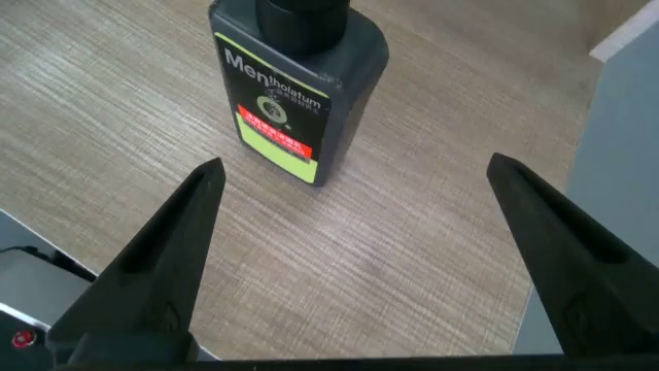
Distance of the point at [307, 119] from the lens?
13.7 centimetres.
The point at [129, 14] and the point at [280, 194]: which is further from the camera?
The point at [129, 14].
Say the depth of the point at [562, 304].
8.2 centimetres.
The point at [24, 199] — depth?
17.9 centimetres.
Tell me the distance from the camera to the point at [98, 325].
6.2 centimetres.
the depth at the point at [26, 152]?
19.0 centimetres.
